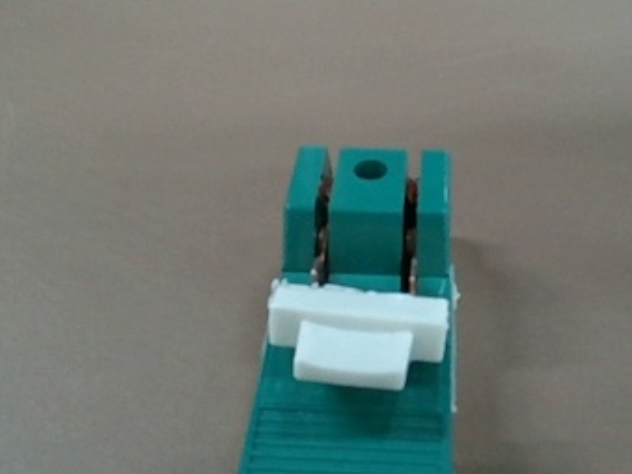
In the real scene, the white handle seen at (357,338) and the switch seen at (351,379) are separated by 1 cm, point to point.
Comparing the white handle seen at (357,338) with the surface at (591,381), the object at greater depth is the surface at (591,381).
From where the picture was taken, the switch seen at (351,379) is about 14 cm away.
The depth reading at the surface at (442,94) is 30 cm.
